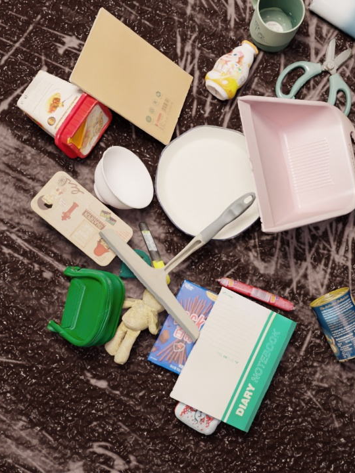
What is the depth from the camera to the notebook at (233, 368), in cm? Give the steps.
Opposite edges: (257, 303), (206, 415)
Real size across the view ≈ 21.4 cm
Size in the image = √((257 - 206)² + (415 - 303)²) = 123 px
Focal length ≈ 600 px
Distance from the camera = focal length × real size / size in the image = 600 × 21.4 / 123 = 104.4 cm
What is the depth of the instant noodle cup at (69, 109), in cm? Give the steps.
Opposite edges: (26, 87), (99, 139)
Real size across the view ≈ 15.6 cm
Size in the image = √((99 - 26)² + (139 - 87)²) = 90 px
Distance from the camera = focal length × real size / size in the image = 600 × 15.6 / 90 = 104.0 cm
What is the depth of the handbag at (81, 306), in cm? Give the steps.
Opposite edges: (101, 270), (78, 346)
Real size across the view ≈ 13.7 cm
Size in the image = √((101 - 78)² + (346 - 270)²) = 79 px
Distance from the camera = focal length × real size / size in the image = 600 × 13.7 / 79 = 104.1 cm
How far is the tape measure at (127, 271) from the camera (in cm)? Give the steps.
Opposite edges: (121, 278), (146, 252)
Real size across the view ≈ 6.4 cm
Size in the image = √((146 - 121)² + (278 - 252)²) = 36 px
Distance from the camera = focal length × real size / size in the image = 600 × 6.4 / 36 = 106.7 cm
